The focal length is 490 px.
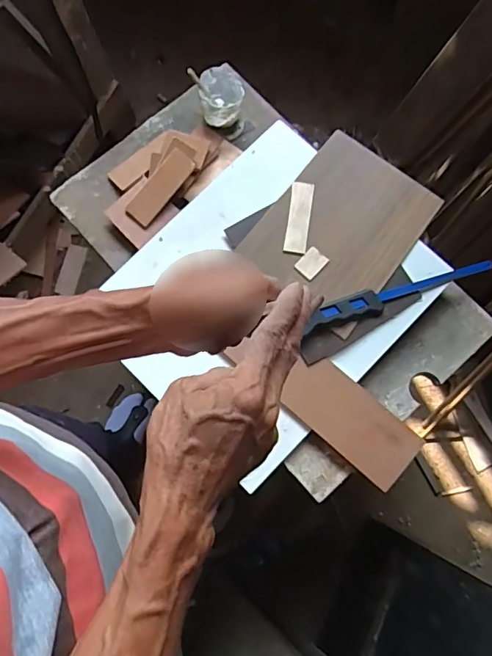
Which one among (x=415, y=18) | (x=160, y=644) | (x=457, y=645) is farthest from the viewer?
(x=415, y=18)

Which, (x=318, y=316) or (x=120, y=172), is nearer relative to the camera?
(x=318, y=316)

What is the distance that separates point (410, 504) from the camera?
45.55 inches

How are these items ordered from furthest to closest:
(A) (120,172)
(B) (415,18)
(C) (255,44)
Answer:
(C) (255,44)
(B) (415,18)
(A) (120,172)

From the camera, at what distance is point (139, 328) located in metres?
0.343

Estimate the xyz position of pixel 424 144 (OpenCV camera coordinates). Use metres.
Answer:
(0.327, -0.336, 0.903)

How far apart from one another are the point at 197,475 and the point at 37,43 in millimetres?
1172

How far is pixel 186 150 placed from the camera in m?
0.690

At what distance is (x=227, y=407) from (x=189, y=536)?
7.8 centimetres

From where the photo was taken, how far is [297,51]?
5.073 feet

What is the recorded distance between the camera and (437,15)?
133.9 cm

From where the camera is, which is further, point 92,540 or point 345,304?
point 345,304

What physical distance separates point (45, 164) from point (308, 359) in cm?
91.6

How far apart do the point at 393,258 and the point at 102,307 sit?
44.9cm

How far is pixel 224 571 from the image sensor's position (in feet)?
3.566

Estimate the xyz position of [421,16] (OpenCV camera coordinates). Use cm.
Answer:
(48.6, -86.2, 136.0)

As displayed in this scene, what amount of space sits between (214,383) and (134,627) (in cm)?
13.9

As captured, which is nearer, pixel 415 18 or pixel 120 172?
pixel 120 172

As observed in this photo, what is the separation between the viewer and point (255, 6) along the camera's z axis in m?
1.506

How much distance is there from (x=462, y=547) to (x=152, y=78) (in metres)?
1.518

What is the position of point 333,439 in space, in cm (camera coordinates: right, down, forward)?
(11.1, 14.1, 62.3)

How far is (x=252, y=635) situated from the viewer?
90.8cm

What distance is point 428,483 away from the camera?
116.6 cm
